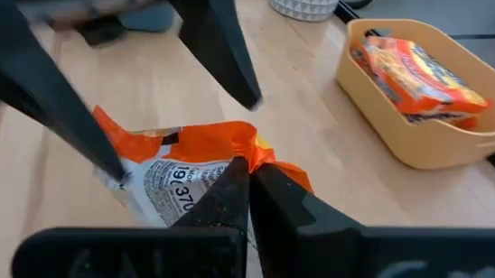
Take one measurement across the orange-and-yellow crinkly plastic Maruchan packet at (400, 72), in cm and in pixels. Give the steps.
Actual size ≈ 15.8 cm
Edge pixels: (362, 42), (471, 128)
Size in the image = √((471 − 362)² + (128 − 42)²) = 139 px
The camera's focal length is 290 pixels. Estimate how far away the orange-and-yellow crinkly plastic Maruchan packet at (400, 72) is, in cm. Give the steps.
Distance = focal length × actual size / size in the image = 290 × 15.8 / 139 = 33.0 cm
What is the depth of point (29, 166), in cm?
26.4
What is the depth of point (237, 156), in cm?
10.6
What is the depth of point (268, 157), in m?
0.099
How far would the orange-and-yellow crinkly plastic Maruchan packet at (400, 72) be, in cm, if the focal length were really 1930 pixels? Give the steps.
Distance = focal length × actual size / size in the image = 1930 × 15.8 / 139 = 219.4 cm
